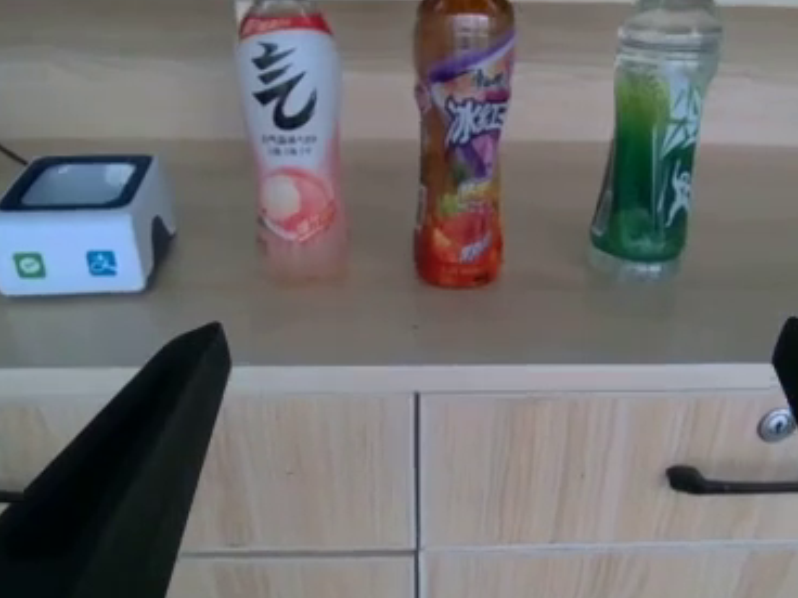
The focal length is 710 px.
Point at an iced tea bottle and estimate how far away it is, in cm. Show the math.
Location: (462, 141)
Edge pixels: (421, 136), (502, 136)
Apparent size = 502 - 421 = 81 px
Actual size ≈ 5.1 cm
Depth = focal length · actual size / apparent size = 710 · 5.1 / 81 = 44.7 cm
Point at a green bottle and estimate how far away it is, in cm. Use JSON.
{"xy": [653, 131], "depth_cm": 44.5}
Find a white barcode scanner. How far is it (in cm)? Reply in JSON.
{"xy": [83, 222], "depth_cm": 43.5}
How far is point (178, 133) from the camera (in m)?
0.81
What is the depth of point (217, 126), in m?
0.81
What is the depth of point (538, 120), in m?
0.81
